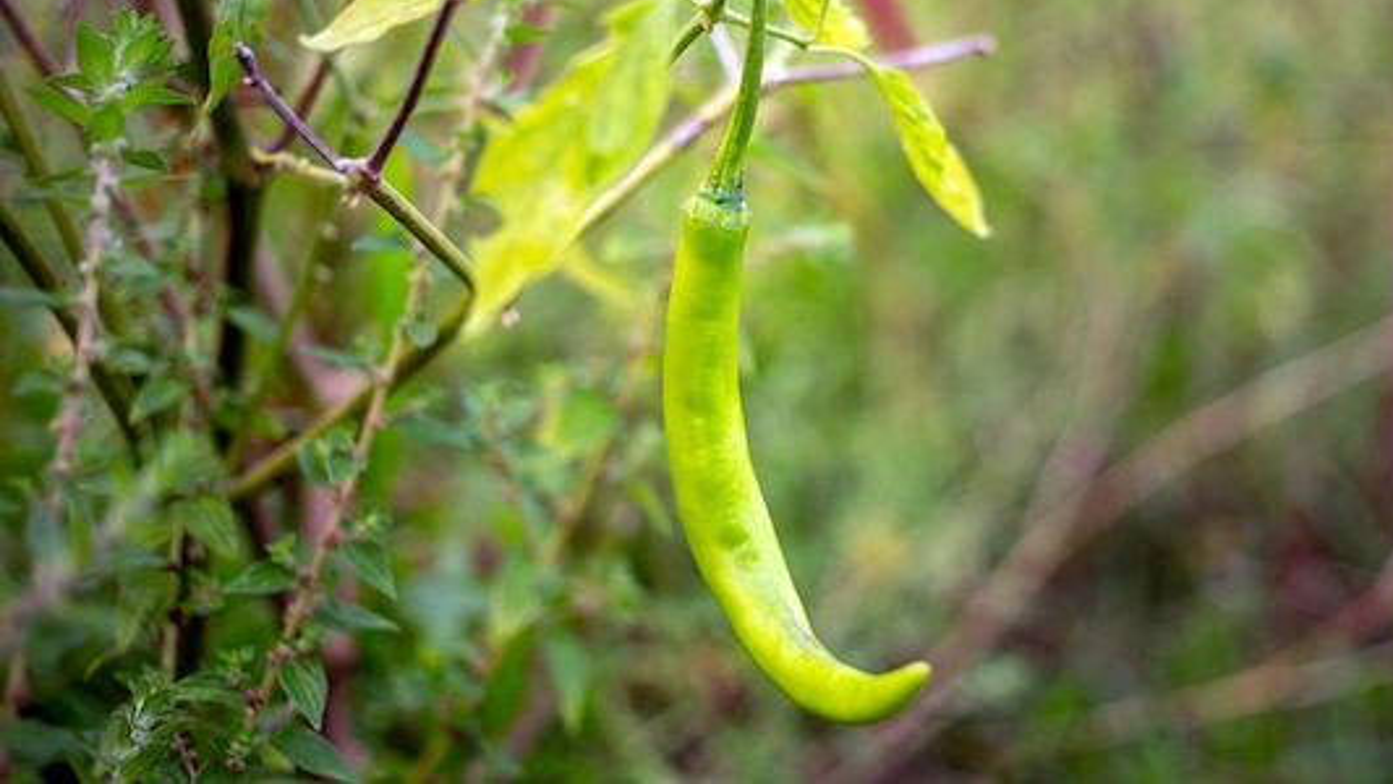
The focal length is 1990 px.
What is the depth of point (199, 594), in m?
0.413
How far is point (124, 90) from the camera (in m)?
0.376
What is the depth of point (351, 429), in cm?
42.3
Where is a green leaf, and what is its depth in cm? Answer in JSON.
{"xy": [571, 150], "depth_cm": 33.1}
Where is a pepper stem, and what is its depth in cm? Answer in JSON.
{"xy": [740, 111], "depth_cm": 33.9}
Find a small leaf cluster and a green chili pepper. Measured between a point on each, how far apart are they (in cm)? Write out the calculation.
Small leaf cluster: at (116, 77), depth: about 37.2 cm
Green chili pepper: at (733, 482), depth: about 36.5 cm
Offset in the image plane: about 13.8 cm
Depth offset = 37.2 - 36.5 = 0.7 cm
Distance = sqrt(offset in the image plane^2 + depth offset^2) = sqrt(13.8^2 + 0.7^2) = 13.8 cm
